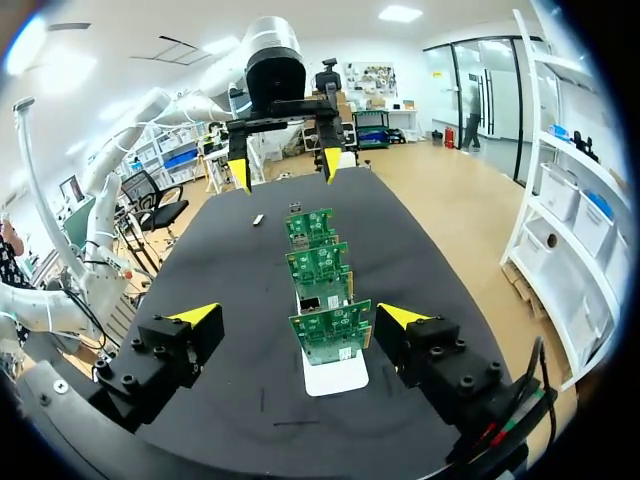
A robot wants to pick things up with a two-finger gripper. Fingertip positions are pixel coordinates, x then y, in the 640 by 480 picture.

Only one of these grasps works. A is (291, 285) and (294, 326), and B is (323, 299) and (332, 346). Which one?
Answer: B

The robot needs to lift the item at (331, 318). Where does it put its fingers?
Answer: [[284, 324], [379, 313]]

